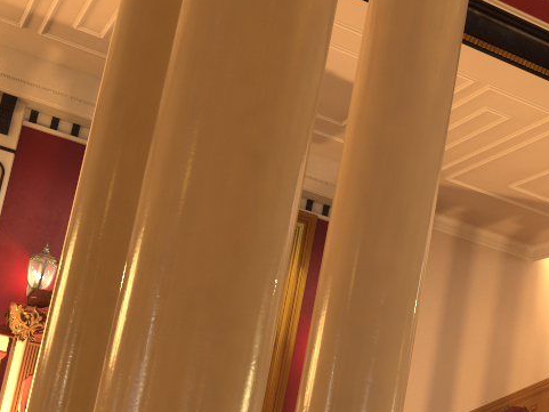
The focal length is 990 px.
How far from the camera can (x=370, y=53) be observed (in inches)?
137

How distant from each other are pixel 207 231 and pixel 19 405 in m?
5.26

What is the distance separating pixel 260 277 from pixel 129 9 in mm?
1320

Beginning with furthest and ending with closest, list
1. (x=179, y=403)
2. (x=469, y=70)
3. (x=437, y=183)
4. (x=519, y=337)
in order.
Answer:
(x=519, y=337) → (x=469, y=70) → (x=437, y=183) → (x=179, y=403)

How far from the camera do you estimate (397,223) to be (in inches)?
127

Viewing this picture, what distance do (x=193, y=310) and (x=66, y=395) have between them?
0.86 m

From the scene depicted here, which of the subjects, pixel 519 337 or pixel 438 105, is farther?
pixel 519 337

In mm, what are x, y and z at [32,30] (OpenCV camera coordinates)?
(-2403, -1700, 10429)

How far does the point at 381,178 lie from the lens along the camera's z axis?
3261mm

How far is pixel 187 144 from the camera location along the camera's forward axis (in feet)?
7.01

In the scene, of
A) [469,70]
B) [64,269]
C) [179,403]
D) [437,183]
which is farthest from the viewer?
[469,70]

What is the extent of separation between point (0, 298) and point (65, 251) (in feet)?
26.5

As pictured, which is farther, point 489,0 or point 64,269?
point 489,0

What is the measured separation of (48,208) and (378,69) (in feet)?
26.8

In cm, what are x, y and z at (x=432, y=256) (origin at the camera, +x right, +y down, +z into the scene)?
(211, 67, 1321)

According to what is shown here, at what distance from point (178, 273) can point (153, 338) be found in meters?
0.14

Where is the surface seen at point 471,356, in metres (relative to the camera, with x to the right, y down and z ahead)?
(2.69, 2.02, 13.12)

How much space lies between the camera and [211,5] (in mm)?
2243

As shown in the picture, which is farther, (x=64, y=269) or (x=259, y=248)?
(x=64, y=269)

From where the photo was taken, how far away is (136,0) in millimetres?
3109

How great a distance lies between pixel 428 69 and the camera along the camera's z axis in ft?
11.1

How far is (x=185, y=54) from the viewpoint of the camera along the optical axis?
224cm

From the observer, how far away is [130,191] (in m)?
2.89
